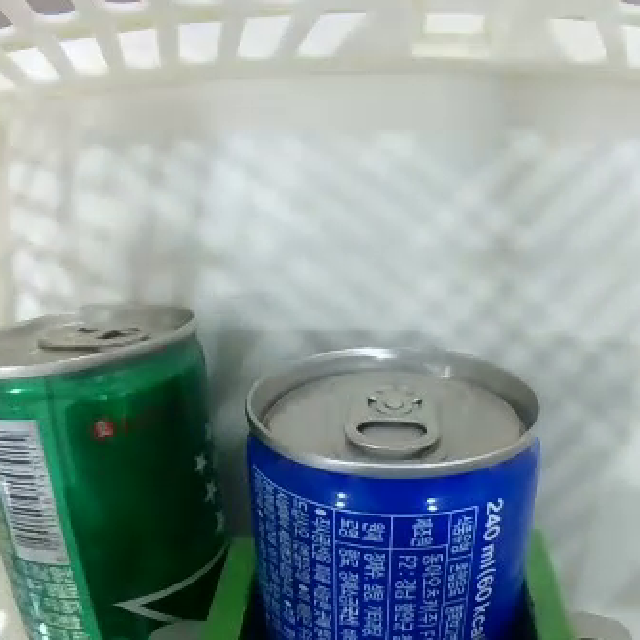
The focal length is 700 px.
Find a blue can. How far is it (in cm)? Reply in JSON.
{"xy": [395, 548], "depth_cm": 10.6}
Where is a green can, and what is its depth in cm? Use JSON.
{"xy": [91, 472], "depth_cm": 11.8}
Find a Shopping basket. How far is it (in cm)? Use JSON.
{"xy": [504, 221], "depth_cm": 14.4}
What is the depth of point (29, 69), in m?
0.120
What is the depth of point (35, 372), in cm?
11.3
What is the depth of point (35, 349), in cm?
12.3
